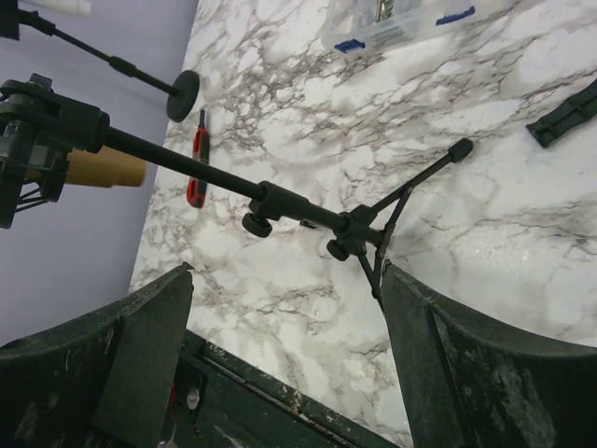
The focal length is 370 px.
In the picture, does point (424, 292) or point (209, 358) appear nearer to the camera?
point (424, 292)

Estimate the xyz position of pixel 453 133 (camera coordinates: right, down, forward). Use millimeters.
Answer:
(138, -83, 329)

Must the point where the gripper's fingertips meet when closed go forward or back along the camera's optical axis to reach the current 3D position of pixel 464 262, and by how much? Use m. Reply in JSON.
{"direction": "forward", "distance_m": 0.151}

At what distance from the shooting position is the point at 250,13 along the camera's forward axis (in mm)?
640

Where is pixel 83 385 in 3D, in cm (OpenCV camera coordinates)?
(-4.4, 3.2, 7.3)

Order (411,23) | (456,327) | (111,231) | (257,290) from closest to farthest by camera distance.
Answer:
(456,327)
(411,23)
(257,290)
(111,231)

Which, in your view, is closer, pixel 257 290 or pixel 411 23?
pixel 411 23

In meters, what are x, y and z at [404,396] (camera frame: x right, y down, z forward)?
(0.033, 0.054, 0.115)

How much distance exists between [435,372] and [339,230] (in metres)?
0.21

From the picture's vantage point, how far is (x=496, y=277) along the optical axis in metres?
0.28

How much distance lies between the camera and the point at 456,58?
0.34 m

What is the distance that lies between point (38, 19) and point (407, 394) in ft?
2.44

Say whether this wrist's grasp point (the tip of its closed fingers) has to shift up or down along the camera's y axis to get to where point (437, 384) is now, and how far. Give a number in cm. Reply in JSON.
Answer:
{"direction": "down", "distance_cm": 1.8}

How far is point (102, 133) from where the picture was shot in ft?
0.54

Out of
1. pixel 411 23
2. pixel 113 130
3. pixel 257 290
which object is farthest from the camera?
pixel 257 290

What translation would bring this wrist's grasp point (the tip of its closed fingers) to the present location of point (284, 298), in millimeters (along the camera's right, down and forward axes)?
(-13, 66, 286)

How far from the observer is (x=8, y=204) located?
15.5 cm

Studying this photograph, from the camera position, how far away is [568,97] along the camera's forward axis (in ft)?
0.85

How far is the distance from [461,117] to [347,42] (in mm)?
152

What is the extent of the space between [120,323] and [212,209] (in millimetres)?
513

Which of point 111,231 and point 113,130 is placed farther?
point 111,231

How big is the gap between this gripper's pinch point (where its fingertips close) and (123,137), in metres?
0.11

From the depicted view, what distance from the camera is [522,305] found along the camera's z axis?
0.26m

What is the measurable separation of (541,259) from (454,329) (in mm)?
228

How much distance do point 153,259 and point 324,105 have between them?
0.46 meters

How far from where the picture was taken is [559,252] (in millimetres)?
256

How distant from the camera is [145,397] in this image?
102 mm
